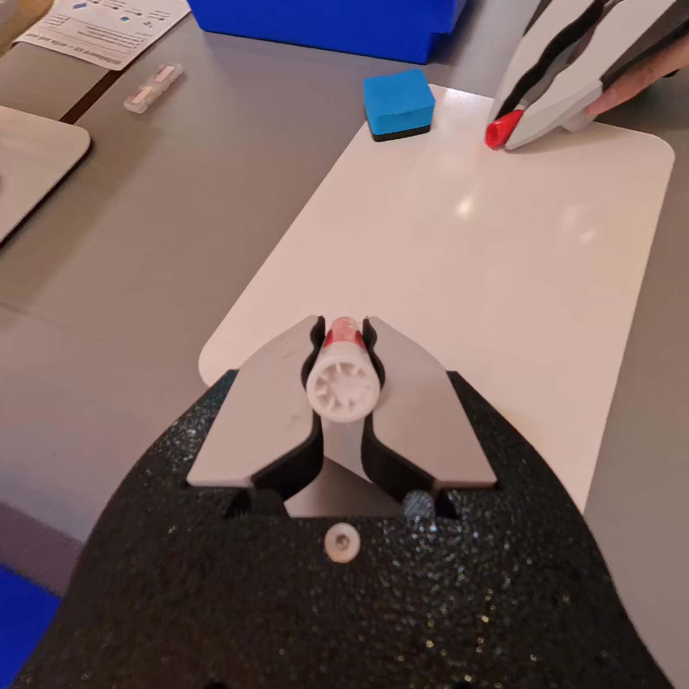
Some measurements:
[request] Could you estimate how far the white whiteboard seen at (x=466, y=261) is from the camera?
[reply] 7.8 inches
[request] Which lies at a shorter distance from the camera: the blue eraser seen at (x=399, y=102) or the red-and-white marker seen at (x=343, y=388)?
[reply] the red-and-white marker
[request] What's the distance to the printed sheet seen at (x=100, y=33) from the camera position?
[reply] 13.6 inches
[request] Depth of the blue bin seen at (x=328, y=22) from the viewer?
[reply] 10.8 inches
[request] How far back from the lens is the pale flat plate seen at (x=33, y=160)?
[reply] 10.6 inches
